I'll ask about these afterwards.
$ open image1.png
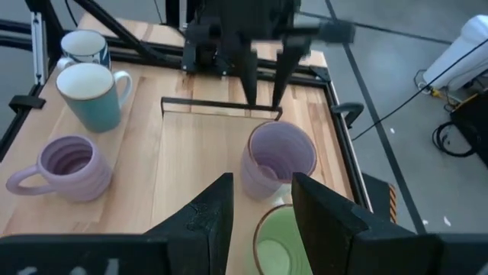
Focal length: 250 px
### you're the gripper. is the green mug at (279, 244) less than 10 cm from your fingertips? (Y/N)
N.

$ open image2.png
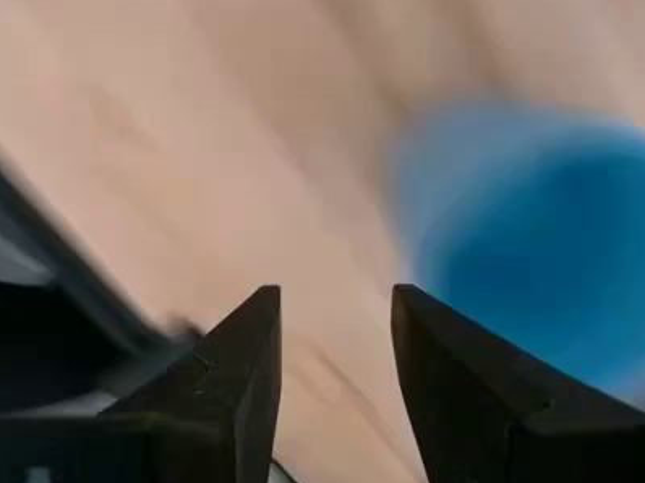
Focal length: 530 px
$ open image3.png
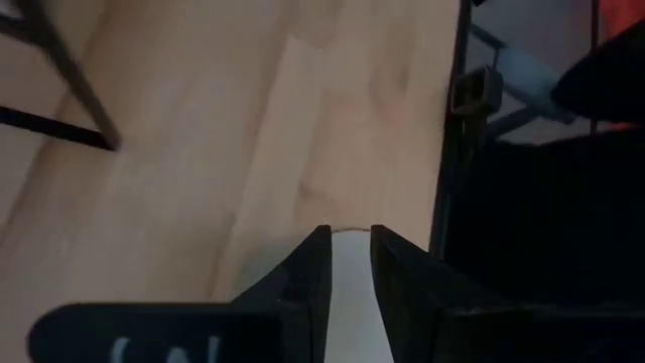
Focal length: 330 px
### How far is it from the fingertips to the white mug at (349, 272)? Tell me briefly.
Something like 5.7 cm.

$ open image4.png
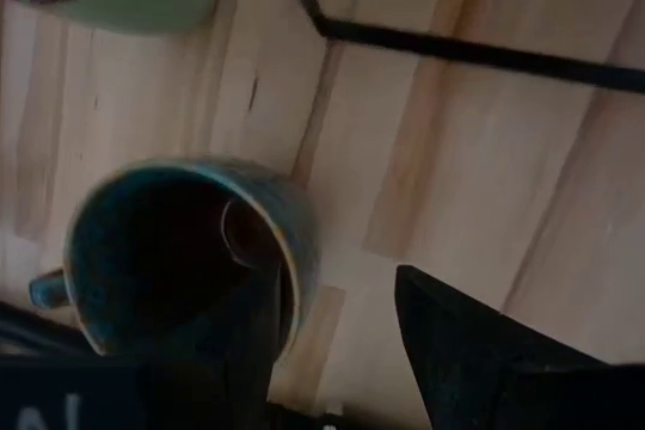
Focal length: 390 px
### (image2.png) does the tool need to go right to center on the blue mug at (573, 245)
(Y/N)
Y.

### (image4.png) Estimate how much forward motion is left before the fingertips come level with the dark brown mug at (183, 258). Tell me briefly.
Roughly 9.1 cm.

